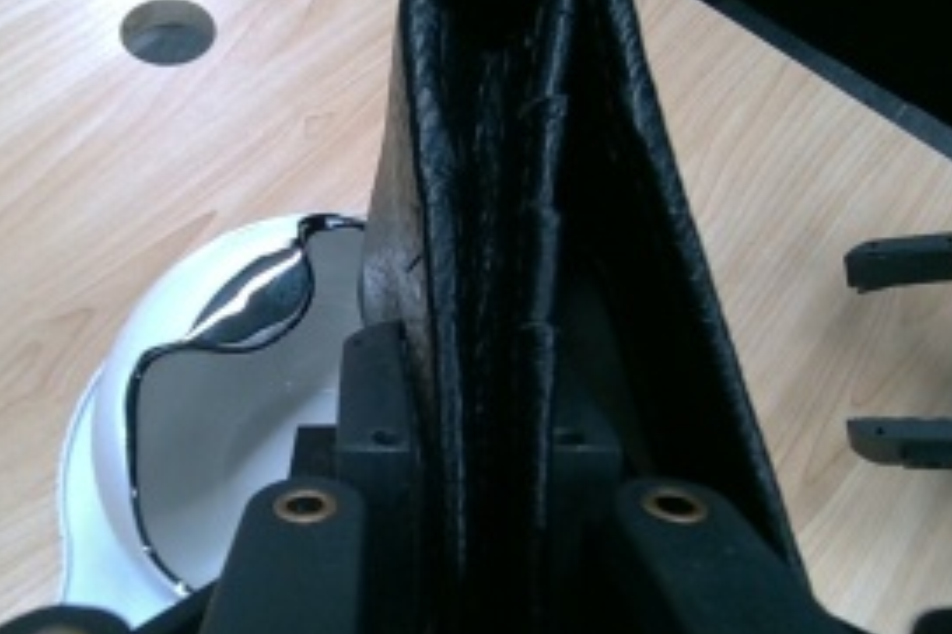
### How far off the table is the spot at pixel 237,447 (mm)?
Its height is 20 mm.

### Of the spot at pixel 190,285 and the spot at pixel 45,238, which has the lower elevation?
It's the spot at pixel 45,238.

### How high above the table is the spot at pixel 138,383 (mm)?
It's 108 mm up.

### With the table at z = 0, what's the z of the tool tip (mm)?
I'd estimate 194 mm.

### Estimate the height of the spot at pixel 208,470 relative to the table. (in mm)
It's 26 mm up.

